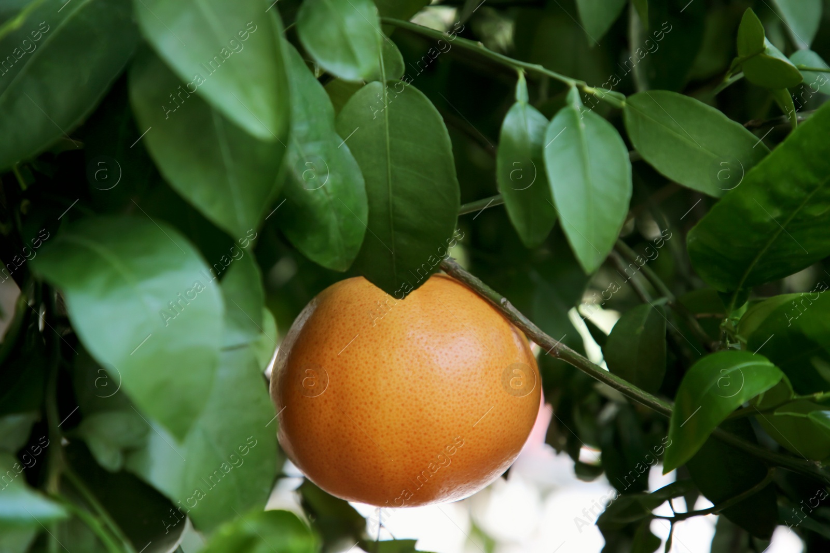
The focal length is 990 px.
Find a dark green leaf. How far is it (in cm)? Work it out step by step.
Location: (319, 178)
Edge pixels: (290, 45), (334, 269)
Apparent size = √((334 - 290)² + (269 - 45)²) = 228 px
Actual size ≈ 8.2 cm
Distance = focal length · actual size / apparent size = 990 · 8.2 / 228 = 35.6 cm
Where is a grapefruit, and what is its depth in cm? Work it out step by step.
Location: (402, 394)
Edge pixels: (271, 391), (539, 394)
Apparent size = √((539 - 271)² + (394 - 391)²) = 268 px
Actual size ≈ 11.5 cm
Distance = focal length · actual size / apparent size = 990 · 11.5 / 268 = 42.5 cm
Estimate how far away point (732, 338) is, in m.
0.472
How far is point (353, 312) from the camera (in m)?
0.432
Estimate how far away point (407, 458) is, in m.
0.415
